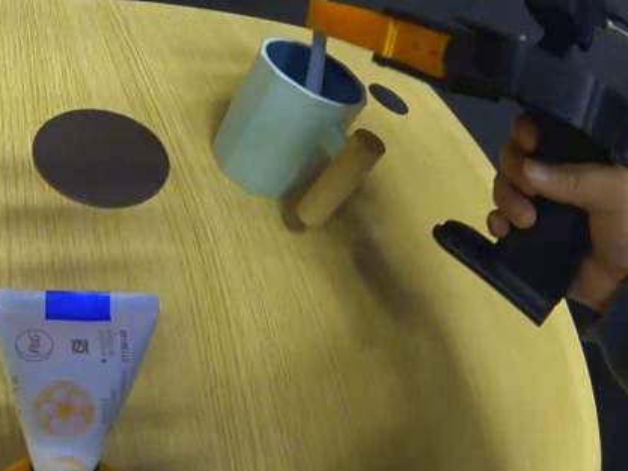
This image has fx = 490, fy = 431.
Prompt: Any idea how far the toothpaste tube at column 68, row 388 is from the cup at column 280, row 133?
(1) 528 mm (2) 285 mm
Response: 2

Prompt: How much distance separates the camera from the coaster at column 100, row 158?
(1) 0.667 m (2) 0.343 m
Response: 2

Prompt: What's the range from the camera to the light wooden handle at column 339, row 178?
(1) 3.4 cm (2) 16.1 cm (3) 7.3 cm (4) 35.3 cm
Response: 4

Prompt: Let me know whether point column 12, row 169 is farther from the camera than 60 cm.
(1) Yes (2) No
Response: 2

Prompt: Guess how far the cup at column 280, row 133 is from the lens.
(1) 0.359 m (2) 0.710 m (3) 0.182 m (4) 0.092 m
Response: 1

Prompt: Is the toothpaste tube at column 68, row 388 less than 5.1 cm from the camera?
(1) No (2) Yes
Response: 1

